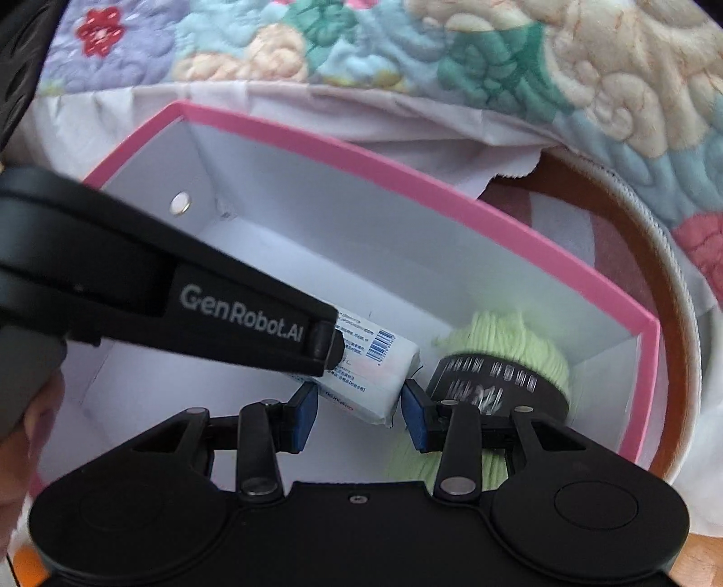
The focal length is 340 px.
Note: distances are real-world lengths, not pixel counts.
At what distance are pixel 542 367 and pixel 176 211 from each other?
0.24 m

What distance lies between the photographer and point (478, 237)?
0.13 m

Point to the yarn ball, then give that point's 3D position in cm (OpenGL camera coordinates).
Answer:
(511,352), at (6.6, -1.8, -13.5)

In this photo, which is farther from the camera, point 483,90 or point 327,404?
point 327,404

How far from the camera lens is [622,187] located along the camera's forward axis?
0.10m

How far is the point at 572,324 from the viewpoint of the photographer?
132mm

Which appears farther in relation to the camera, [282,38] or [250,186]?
[250,186]

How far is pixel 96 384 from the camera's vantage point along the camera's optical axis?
186 mm

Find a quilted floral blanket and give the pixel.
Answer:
(452, 45)

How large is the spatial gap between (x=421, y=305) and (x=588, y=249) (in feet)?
0.35

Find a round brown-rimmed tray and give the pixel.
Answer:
(651, 253)

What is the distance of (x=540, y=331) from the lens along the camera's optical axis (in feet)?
0.49

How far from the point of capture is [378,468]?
0.18 metres

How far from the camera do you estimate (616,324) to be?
11.4 cm

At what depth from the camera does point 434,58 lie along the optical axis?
113 millimetres

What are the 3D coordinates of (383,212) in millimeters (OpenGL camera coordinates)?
(11, 46, -150)

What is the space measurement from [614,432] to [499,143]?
0.14 m

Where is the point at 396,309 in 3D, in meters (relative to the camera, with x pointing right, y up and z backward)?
(0.023, 0.002, -0.212)

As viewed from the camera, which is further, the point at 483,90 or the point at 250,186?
the point at 250,186

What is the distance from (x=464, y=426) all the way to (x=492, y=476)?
40mm

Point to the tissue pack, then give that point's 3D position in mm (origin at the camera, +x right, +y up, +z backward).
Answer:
[375, 375], at (6, -24, -128)
